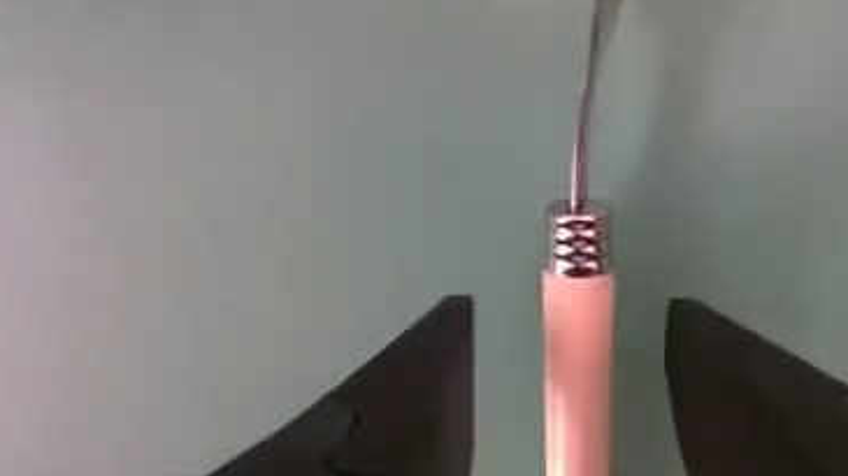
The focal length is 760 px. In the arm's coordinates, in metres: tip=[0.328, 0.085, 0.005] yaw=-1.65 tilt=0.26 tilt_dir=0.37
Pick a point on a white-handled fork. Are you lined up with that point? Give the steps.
White-handled fork: at (572, 379)
Where the gripper would land: (573, 328)
Gap right in the image ≈ 0.000 m
Gap up in the image ≈ -0.004 m
Image right, in the arm's axes = (cos(yaw), sin(yaw)) = (cos(-1.65), sin(-1.65)) = (-0.079, -0.997)
Image up, in the arm's axes = (-sin(yaw), cos(yaw)) = (0.997, -0.079)
Move = gap right * image right + gap up * image up = 0.000 * (-0.079, -0.997) + (-0.004) * (0.997, -0.079) = (-0.004, 0.000) m
Goal = tip + move = (0.328, 0.085) + (-0.004, 0.000) = (0.324, 0.085) m
Distance to move = sqrt((-0.004)^2 + 0.000^2) = 0.004 m
Lined up (within 0.02 m)? 0.004 < 0.02, so yes
